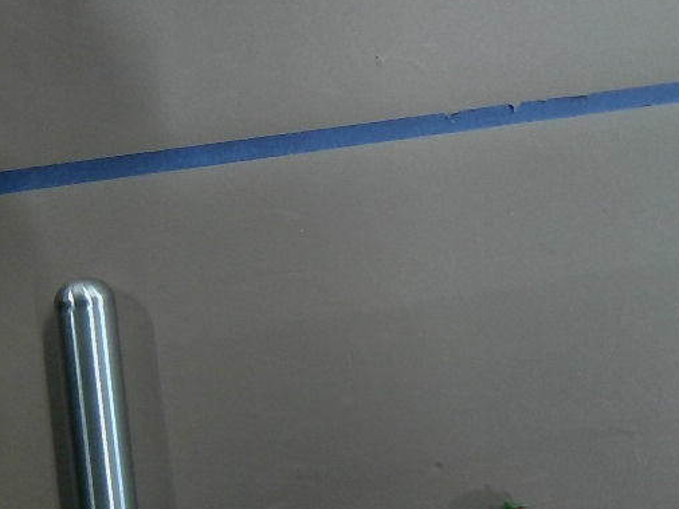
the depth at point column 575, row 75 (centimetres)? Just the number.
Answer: 28.9
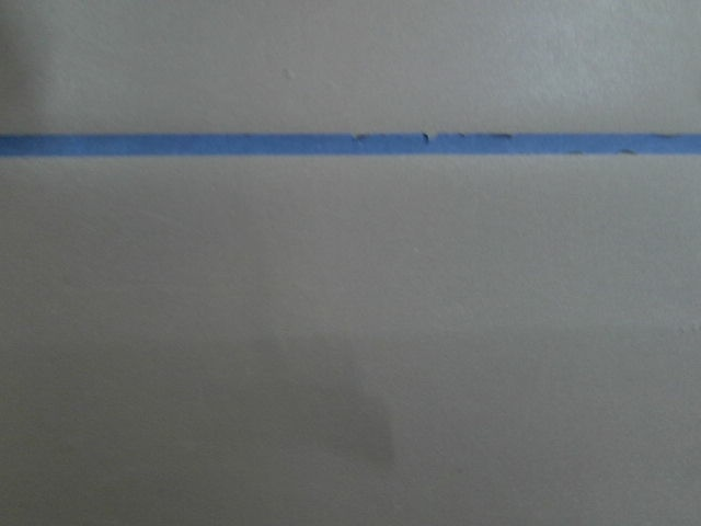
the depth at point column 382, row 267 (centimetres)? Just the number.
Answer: 20.7
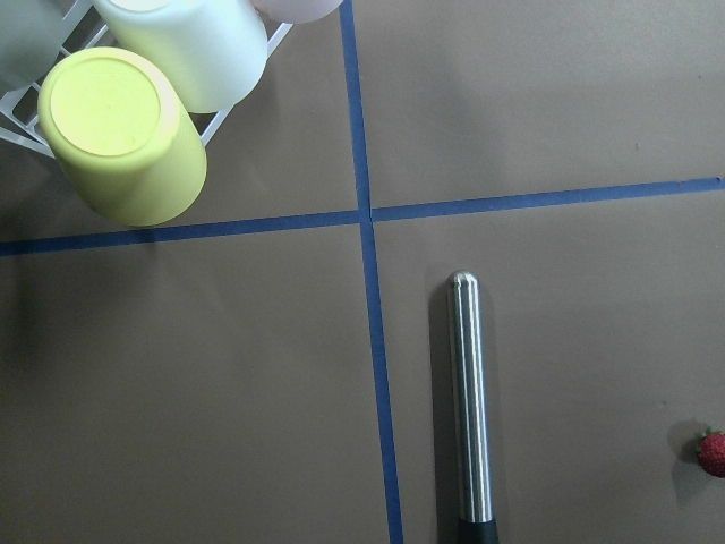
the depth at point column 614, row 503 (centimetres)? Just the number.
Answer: 38.4
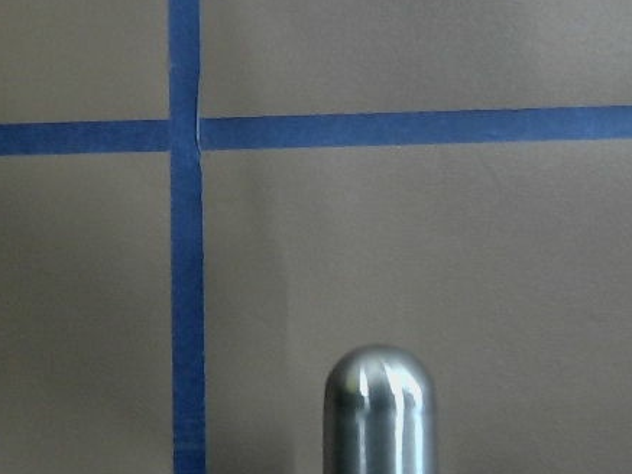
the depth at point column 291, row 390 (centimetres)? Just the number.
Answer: 19.9
